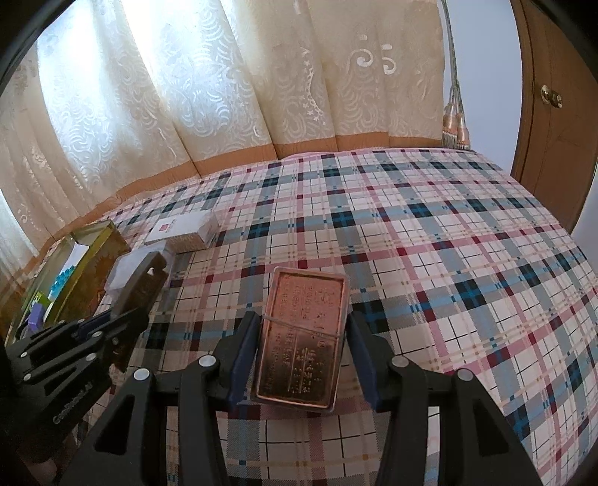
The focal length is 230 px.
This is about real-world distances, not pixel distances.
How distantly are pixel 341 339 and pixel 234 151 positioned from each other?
34.9 centimetres

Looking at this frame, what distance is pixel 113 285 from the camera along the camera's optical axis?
0.174 m

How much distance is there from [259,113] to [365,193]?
0.208 m

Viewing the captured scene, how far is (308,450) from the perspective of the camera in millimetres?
90

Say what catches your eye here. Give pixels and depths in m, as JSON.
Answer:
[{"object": "copper-coloured tin", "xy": [299, 337], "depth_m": 0.107}]

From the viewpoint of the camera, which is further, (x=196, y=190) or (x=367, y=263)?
(x=196, y=190)

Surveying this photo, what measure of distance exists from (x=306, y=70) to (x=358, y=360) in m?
0.353

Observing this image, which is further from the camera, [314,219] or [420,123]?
[420,123]

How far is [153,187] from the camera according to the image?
0.372 metres

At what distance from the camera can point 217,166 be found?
1.193ft

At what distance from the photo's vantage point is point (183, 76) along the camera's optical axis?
0.754ft

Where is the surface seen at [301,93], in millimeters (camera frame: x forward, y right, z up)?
(279, -1, 245)

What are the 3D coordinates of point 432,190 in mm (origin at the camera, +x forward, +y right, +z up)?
(237, 158, 81)

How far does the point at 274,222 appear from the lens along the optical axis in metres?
0.234

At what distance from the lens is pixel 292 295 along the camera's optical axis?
0.373ft

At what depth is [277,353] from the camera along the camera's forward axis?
103mm

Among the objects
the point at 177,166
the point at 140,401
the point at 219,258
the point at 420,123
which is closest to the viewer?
the point at 140,401

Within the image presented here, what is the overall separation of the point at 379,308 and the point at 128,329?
173mm
